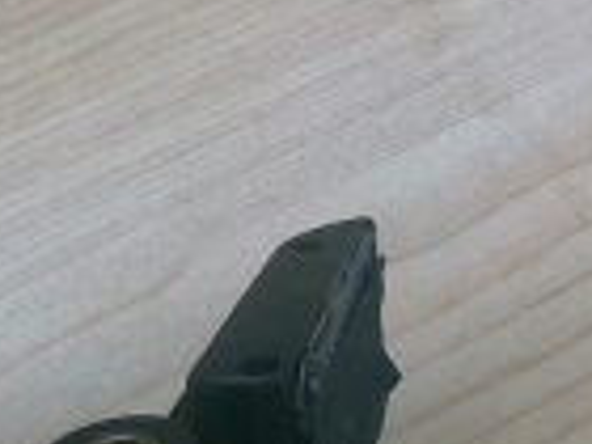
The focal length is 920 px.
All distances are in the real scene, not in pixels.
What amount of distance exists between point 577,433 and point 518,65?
0.247ft

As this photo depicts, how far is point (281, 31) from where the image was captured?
19.1 cm

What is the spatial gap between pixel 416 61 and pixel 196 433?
121 millimetres

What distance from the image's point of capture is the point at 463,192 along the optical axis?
0.17 metres

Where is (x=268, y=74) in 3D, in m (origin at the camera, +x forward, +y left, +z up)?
(0.187, 0.004, 0.028)

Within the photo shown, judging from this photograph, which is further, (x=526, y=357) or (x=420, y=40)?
(x=420, y=40)

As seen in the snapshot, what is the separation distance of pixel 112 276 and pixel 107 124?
3.0 centimetres

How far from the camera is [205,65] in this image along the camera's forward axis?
18.9 cm

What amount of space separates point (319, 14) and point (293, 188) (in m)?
0.04

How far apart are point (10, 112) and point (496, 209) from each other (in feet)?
0.30

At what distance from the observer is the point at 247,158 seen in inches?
7.12

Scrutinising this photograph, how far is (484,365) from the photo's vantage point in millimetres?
162

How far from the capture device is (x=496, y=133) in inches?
7.06

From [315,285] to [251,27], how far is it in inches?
4.12

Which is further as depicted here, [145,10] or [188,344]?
[145,10]

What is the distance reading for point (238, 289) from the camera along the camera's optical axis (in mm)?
171

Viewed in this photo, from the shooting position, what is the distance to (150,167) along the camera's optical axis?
18.2cm

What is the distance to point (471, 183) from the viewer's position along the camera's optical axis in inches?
6.92

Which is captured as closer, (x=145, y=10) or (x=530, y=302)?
(x=530, y=302)

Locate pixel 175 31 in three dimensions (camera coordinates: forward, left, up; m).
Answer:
(0.192, 0.022, 0.036)

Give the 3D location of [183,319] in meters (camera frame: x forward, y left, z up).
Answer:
(0.170, 0.019, -0.017)
